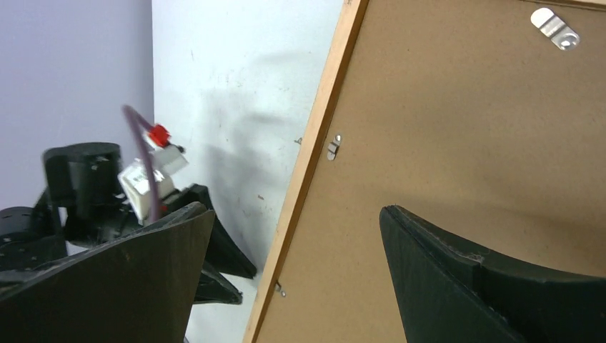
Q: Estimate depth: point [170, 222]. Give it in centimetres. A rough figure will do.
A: 11 cm
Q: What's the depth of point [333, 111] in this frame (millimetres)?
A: 245 mm
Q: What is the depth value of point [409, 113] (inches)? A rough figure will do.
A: 8 in
